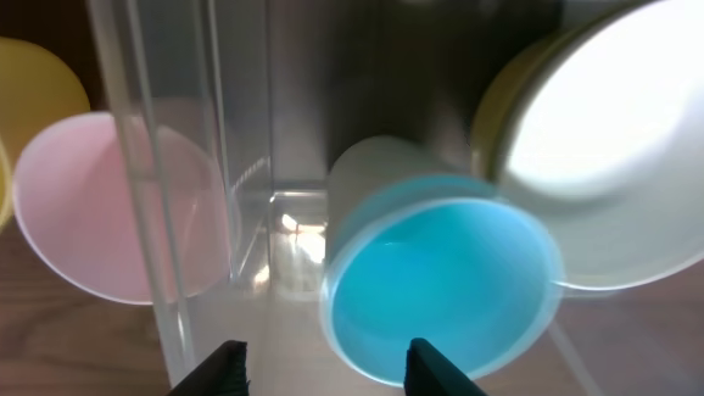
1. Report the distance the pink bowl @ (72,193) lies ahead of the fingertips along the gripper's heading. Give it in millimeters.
72mm.
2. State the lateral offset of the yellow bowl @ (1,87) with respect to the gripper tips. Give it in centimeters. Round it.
It's 11cm to the left.
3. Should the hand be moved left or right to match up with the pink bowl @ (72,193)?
Left, judging by the image.
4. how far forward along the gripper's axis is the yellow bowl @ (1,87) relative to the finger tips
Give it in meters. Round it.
Roughly 0.07m ahead of the tips.
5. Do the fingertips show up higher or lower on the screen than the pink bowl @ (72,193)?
The fingertips are lower in the shot.
